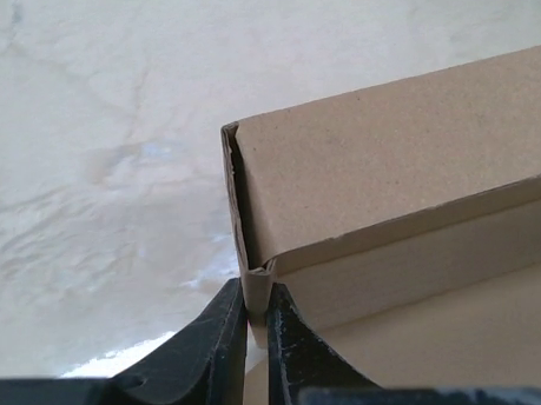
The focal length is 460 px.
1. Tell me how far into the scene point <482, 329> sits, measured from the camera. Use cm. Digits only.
21.0
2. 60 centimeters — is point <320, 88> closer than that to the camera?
yes
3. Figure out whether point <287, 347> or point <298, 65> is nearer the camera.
point <287, 347>
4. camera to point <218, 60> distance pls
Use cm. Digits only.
27.2
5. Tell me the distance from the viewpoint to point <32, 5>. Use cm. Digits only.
29.1
